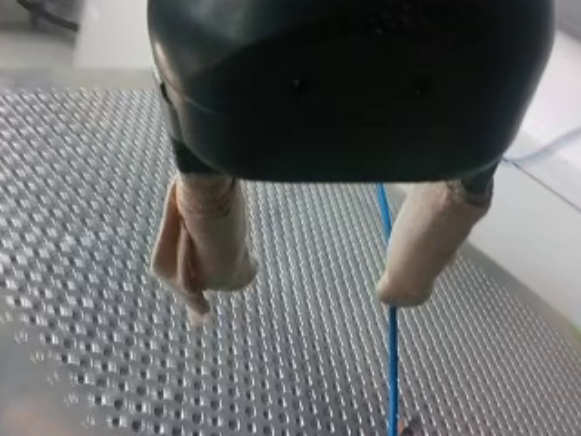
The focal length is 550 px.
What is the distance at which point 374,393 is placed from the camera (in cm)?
50.4

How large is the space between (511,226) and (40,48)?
191.4cm

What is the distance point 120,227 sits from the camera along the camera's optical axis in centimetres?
52.8

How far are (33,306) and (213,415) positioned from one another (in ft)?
0.52

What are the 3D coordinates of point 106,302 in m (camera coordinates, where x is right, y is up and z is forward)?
(-0.150, -0.069, 0.447)

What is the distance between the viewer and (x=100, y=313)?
43.5 cm

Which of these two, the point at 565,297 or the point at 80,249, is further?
the point at 565,297

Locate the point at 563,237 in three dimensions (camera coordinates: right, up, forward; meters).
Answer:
(0.587, -0.041, 1.191)

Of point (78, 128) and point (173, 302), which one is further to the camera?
point (78, 128)

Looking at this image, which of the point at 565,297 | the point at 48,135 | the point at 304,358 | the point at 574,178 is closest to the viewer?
the point at 304,358

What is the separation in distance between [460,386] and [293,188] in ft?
1.08

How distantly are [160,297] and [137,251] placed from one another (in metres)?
0.06

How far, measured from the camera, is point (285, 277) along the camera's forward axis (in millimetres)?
584

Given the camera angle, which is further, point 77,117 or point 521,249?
point 521,249

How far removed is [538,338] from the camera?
724 mm

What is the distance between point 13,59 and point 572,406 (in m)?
2.14

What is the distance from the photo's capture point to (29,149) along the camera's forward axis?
56.1 centimetres

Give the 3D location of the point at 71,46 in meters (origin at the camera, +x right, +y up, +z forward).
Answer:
(-0.927, 0.727, 2.371)

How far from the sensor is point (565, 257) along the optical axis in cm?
116.2

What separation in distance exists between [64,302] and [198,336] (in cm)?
10.9

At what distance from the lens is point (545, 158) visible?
4.393 feet

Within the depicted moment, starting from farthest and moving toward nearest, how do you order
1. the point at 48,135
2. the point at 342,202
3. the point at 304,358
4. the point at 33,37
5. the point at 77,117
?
the point at 33,37 > the point at 342,202 > the point at 77,117 > the point at 48,135 > the point at 304,358

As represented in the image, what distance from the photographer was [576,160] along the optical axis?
4.285ft
